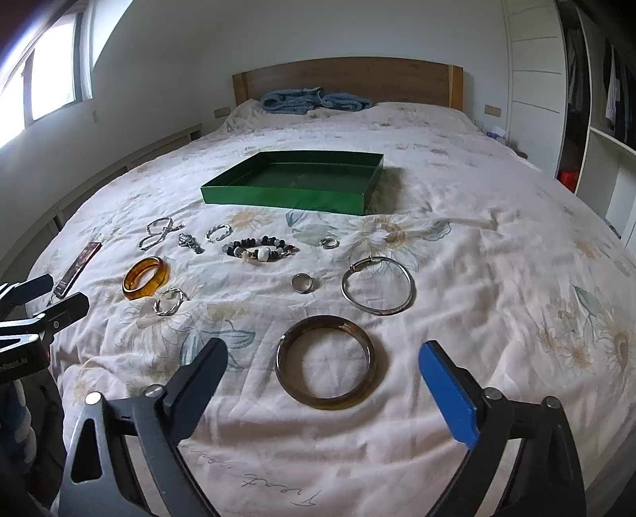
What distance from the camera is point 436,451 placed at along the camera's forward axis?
117mm

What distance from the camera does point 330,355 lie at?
18.2 centimetres

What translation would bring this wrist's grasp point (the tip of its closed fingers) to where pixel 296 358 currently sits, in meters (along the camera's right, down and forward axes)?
(-0.023, 0.031, 0.053)

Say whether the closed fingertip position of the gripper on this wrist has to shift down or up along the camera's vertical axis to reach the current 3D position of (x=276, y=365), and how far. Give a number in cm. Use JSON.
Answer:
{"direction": "down", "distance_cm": 3.4}

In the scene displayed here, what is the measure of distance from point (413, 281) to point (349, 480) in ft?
0.605

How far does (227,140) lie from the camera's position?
103.4 cm

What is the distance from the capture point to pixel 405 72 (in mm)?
1312

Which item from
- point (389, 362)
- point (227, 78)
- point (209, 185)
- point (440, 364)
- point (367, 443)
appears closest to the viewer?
point (440, 364)

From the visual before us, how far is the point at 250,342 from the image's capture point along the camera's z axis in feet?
0.625

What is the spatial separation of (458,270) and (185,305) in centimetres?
28.6

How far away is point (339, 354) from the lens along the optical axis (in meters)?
0.182

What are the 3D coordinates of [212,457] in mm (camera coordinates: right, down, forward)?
(-80, 134, 125)

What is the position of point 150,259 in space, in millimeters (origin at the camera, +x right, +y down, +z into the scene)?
(-252, -18, 292)

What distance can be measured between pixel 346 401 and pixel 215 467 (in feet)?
0.360

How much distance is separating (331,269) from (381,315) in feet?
0.238

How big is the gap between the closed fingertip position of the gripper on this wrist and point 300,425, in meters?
0.074

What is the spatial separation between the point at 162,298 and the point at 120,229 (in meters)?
0.337

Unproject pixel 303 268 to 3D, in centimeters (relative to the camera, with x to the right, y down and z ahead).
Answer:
(-2.1, -0.3, 25.2)

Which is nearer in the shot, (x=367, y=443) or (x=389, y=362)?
(x=367, y=443)

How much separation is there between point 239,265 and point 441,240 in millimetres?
237

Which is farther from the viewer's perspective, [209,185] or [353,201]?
[209,185]

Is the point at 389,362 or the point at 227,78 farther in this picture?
the point at 227,78

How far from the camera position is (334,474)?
0.387 feet

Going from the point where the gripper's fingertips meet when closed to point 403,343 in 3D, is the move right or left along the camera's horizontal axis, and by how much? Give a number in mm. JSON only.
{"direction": "right", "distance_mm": 62}

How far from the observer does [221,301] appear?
0.221 metres

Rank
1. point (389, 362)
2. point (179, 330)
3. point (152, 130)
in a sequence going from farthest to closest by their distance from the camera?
point (152, 130) → point (179, 330) → point (389, 362)

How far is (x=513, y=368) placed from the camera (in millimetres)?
143
